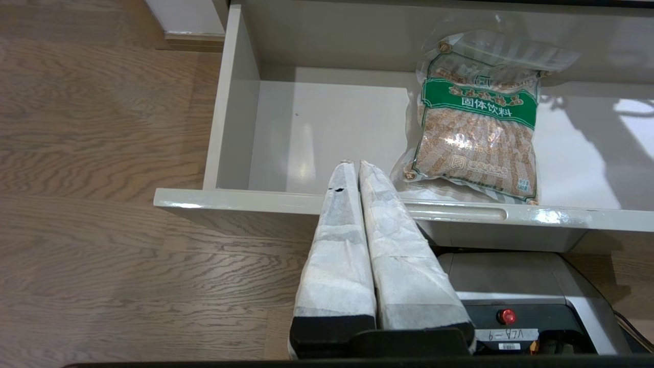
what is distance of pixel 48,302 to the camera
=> ~88.7 cm
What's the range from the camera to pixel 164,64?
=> ~105.8 cm
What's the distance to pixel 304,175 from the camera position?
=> ~58.1 cm
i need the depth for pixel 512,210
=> ~34.6 cm
